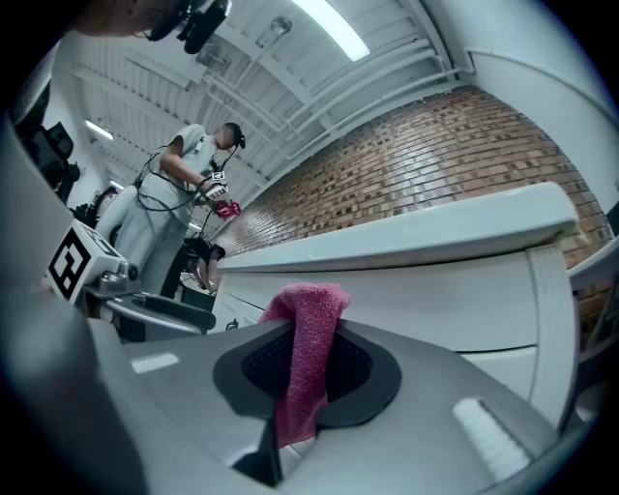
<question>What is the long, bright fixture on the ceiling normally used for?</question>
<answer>It is used to light the room.</answer>
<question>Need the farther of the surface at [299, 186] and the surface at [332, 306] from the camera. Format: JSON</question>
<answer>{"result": "surface at [299, 186]"}</answer>
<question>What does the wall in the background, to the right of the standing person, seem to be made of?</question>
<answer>Brick</answer>
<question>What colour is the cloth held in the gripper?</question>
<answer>Pink</answer>
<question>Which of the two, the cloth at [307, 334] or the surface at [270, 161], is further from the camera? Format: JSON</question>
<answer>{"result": "surface at [270, 161]"}</answer>
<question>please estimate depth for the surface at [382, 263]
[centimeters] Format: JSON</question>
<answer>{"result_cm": 17.4}</answer>
